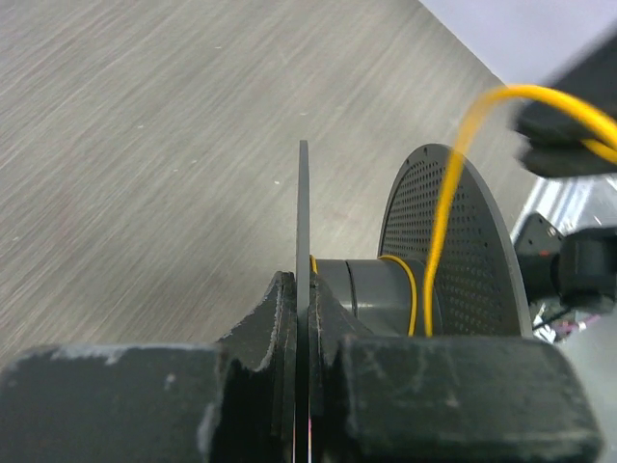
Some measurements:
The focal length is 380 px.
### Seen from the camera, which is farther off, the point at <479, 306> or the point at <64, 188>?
the point at <64, 188>

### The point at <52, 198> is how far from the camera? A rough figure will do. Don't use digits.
thirty-five centimetres

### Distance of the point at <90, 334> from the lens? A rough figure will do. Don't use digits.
thirty-four centimetres

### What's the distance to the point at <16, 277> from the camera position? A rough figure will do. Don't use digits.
thirty-three centimetres

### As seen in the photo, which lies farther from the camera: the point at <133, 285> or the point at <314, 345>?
the point at <133, 285>

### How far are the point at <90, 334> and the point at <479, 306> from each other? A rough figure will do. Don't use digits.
thirty-four centimetres

